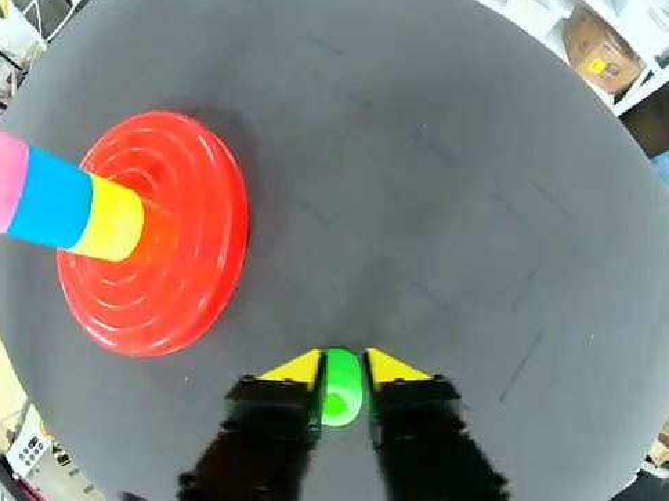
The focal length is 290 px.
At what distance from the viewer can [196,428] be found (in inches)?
6.31

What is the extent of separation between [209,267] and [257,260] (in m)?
0.031

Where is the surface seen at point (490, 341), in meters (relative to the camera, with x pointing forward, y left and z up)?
(0.165, -0.100, -0.060)

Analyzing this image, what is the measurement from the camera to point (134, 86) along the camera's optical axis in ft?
0.623

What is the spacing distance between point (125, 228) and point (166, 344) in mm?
71

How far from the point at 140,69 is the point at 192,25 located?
0.066 metres

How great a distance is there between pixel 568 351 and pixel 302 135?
0.832ft

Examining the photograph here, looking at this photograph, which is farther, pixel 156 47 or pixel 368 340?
pixel 156 47

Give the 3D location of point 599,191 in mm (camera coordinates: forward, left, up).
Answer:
(174, -231, 52)

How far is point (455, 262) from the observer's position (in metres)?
0.170

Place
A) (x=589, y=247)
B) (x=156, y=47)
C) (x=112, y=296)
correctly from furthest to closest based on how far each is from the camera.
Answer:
(x=156, y=47)
(x=589, y=247)
(x=112, y=296)

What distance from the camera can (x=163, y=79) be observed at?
0.189 meters

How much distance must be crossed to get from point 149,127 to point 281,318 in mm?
157

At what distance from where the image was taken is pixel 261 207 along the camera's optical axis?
17.5 cm

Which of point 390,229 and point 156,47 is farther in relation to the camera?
point 156,47

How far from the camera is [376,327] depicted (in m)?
0.167

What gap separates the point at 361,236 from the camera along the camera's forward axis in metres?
0.173

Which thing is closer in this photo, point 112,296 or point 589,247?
point 112,296

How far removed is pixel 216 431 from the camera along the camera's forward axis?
0.526ft

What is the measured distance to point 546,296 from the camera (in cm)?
16.6

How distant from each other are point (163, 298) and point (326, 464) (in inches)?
5.81

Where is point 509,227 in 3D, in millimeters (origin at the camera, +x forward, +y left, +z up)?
(172, -117, 16)

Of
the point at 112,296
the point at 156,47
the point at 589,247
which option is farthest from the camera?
the point at 156,47
